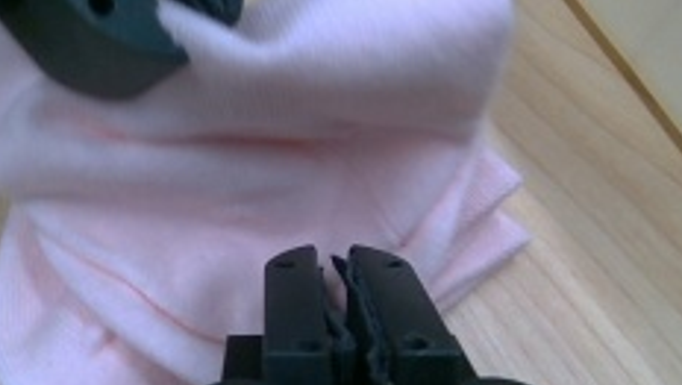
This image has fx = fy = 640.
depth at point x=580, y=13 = 0.177 m
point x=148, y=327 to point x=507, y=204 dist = 0.083 m
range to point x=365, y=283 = 0.081 m
